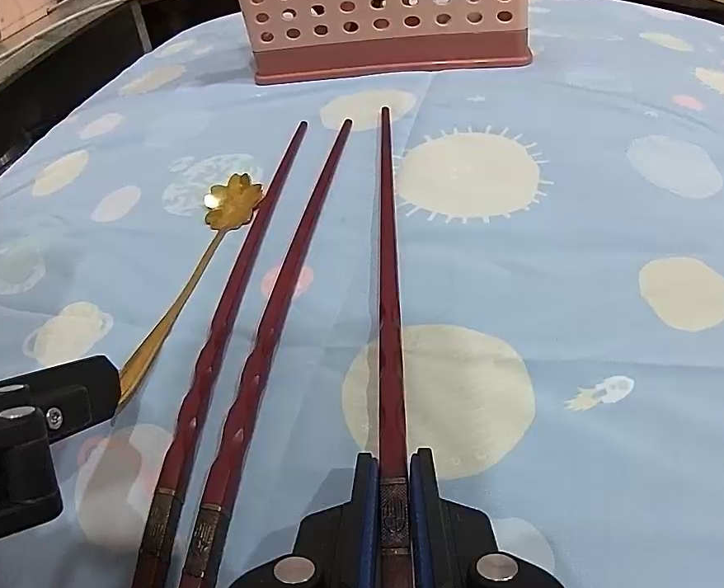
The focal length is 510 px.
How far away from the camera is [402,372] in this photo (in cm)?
14.7

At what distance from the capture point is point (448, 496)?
4.66 inches

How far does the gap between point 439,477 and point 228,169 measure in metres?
0.19

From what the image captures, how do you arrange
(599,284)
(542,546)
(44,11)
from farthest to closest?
(44,11) > (599,284) > (542,546)

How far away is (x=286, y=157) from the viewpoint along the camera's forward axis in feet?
0.79

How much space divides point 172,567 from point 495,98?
257 mm

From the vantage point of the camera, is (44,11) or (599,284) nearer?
(599,284)

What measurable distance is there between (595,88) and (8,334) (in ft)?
1.08

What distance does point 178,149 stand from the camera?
0.27 m

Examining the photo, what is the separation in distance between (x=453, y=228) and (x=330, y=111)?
126 millimetres

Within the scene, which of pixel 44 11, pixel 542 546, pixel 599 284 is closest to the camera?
pixel 542 546

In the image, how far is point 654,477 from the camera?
0.361 feet

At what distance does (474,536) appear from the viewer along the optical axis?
8.3 cm

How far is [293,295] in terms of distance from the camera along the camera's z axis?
17.5cm

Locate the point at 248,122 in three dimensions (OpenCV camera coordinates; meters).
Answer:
(-0.066, -0.100, 0.280)

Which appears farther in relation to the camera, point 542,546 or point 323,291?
point 323,291

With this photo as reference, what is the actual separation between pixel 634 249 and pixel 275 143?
180mm

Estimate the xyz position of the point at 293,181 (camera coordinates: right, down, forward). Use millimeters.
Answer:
(-31, -51, 226)

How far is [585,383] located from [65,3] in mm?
877

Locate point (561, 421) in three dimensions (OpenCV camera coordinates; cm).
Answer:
(5.3, 3.4, 12.7)

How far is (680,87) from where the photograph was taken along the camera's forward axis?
0.26 meters

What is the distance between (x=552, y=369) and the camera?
139 millimetres

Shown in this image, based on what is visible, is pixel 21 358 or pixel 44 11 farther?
pixel 44 11
